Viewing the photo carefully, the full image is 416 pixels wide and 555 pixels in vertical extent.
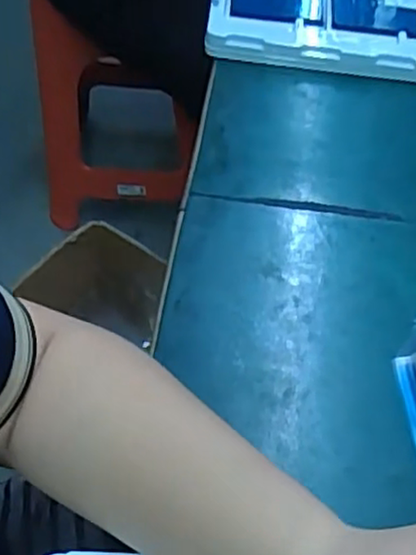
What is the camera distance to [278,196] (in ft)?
1.746

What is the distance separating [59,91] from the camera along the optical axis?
1.261 m

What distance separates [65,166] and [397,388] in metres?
1.059

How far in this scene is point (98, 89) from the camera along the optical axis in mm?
1587

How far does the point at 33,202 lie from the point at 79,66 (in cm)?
33.0

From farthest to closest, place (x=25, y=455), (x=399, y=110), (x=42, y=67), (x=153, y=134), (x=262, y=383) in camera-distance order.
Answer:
(x=153, y=134)
(x=42, y=67)
(x=399, y=110)
(x=262, y=383)
(x=25, y=455)

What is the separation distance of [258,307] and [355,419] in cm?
11.0

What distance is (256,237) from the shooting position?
502 millimetres

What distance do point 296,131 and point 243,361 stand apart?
23.8 centimetres

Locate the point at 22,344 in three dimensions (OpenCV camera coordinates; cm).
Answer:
(-8.3, 3.2, 29.9)

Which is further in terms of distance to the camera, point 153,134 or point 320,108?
point 153,134

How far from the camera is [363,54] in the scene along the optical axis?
629 millimetres

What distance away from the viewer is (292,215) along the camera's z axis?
51.6 cm

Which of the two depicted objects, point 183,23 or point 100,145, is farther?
point 100,145

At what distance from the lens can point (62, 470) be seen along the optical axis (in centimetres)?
27.3

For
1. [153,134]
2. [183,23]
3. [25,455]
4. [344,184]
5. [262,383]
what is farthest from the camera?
[153,134]

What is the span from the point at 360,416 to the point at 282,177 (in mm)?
225

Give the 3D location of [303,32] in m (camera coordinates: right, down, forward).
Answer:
(0.094, -0.224, 0.650)

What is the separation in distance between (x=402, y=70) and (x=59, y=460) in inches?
19.82

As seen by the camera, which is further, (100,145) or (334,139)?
(100,145)

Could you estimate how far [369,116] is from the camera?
1.956 ft

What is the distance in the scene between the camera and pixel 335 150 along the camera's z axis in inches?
22.40

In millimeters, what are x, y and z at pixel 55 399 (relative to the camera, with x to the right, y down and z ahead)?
(-68, 56, 291)
